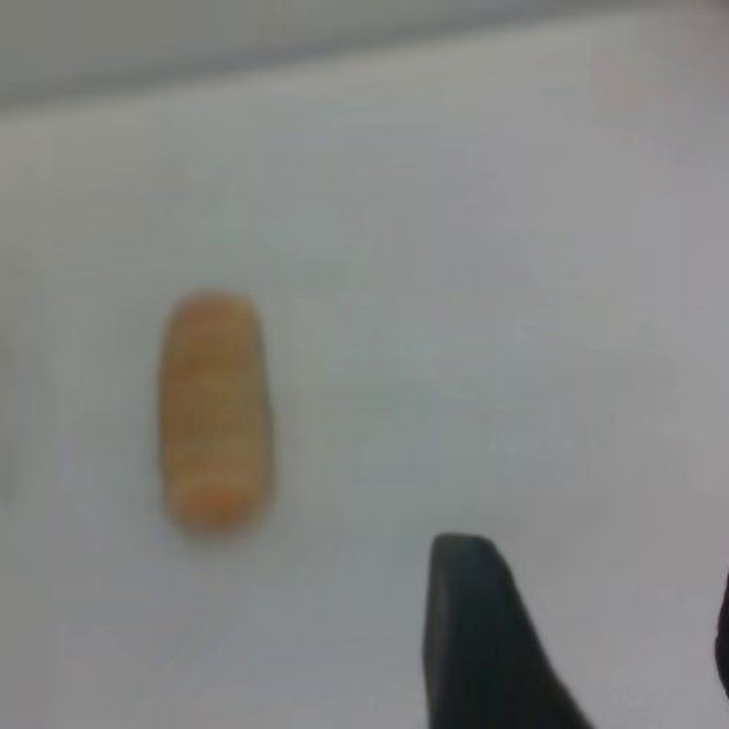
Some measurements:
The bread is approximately 6.3 centimetres in width.
